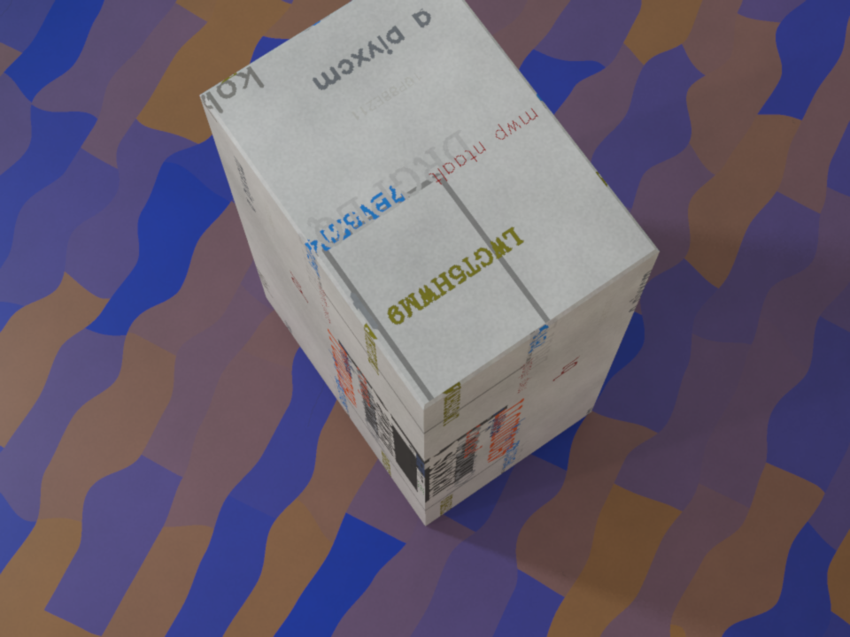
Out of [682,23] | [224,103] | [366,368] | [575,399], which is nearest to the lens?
[224,103]

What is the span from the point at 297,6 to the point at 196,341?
123mm

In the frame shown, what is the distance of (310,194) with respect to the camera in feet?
1.16

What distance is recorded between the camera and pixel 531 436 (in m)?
0.47

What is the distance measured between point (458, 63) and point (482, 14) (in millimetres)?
183

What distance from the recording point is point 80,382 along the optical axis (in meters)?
0.50

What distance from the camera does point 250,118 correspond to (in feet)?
1.18

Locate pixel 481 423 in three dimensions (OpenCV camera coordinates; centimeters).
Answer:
(1.4, 2.6, 39.7)

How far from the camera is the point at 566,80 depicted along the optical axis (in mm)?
533

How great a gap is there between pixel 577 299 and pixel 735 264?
181mm

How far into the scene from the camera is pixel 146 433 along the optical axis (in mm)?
499

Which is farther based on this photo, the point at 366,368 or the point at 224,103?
the point at 366,368

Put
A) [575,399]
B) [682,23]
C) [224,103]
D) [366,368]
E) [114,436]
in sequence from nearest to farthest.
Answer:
[224,103] → [366,368] → [575,399] → [114,436] → [682,23]

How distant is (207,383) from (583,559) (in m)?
0.13

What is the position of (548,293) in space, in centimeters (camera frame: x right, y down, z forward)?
(2.7, -0.6, 34.7)

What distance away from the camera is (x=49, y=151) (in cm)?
52.6

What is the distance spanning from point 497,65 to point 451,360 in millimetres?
71

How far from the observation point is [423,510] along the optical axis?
0.47 meters

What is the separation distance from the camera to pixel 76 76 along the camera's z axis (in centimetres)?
53.4

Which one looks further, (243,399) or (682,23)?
(682,23)

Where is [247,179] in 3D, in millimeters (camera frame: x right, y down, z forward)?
(-42, -33, 375)

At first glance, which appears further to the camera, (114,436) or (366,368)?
(114,436)

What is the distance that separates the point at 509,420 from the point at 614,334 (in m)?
0.04
